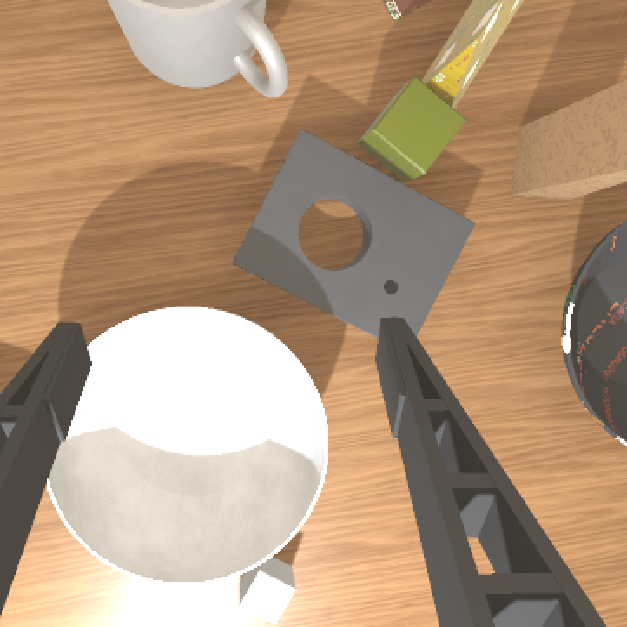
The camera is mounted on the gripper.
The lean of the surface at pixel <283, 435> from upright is 46°.
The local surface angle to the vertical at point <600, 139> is 0°.
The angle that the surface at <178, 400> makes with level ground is 0°.
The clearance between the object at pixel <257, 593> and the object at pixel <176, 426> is 2.5 centimeters.
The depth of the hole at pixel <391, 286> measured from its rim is 0.6 centimeters.
